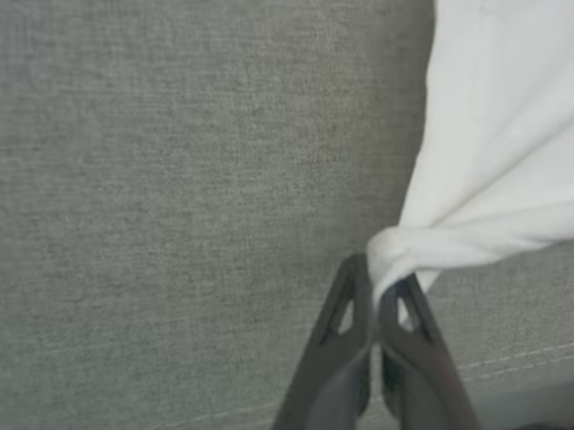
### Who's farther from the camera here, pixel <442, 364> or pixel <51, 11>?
It would be pixel <51, 11>.

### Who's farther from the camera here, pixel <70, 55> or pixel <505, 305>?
It would be pixel <505, 305>.

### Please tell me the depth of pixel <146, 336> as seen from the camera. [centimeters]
Approximately 13.8 centimeters.

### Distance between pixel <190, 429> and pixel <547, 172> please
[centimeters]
It comes to 13.1 centimeters.

